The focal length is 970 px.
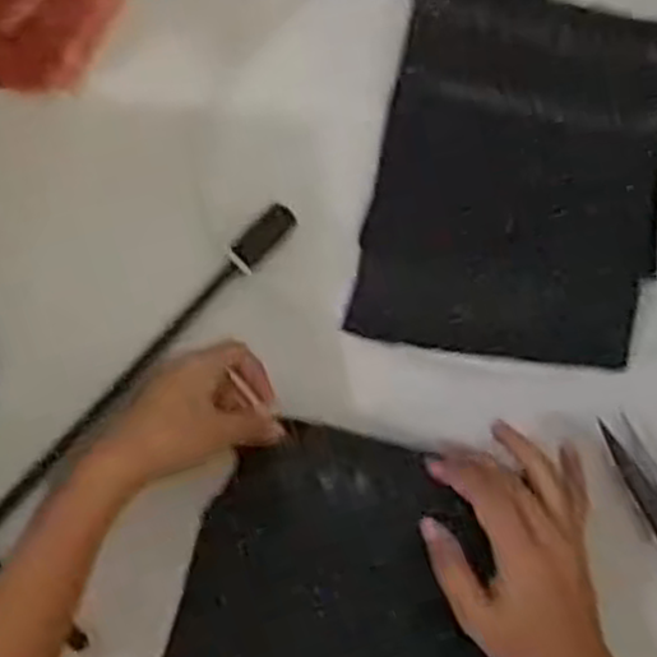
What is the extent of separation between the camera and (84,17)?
28.94 inches

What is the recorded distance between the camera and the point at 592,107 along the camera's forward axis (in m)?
0.676

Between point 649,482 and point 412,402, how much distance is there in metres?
0.151

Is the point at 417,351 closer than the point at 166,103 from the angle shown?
Yes

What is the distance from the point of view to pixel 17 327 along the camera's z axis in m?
0.712

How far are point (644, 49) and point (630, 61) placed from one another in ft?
0.082

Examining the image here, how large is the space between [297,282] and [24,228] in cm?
21.6

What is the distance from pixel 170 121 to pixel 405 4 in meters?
0.208

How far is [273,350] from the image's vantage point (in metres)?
0.633

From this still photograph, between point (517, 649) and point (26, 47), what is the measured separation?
549 mm

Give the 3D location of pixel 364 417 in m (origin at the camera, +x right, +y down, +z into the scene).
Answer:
(0.023, 0.056, 0.615)

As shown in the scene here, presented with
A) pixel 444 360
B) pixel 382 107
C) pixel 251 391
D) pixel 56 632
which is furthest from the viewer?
pixel 382 107

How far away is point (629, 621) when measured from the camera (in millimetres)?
556

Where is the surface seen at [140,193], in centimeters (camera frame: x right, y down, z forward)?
(-13.9, -10.0, 71.7)

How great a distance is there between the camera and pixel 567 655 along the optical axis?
50.4 centimetres

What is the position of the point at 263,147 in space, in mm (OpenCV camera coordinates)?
(-46, -127, 680)

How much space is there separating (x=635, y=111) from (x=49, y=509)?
47.7 centimetres

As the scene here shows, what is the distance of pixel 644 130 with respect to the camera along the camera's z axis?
67.8 centimetres

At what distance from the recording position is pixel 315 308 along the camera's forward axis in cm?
64.1

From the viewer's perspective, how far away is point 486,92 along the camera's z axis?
0.687 metres

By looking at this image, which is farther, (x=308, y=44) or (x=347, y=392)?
(x=308, y=44)

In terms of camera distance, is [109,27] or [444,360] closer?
[444,360]

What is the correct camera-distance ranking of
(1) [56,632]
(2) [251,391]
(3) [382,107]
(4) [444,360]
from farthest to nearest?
(3) [382,107], (4) [444,360], (2) [251,391], (1) [56,632]
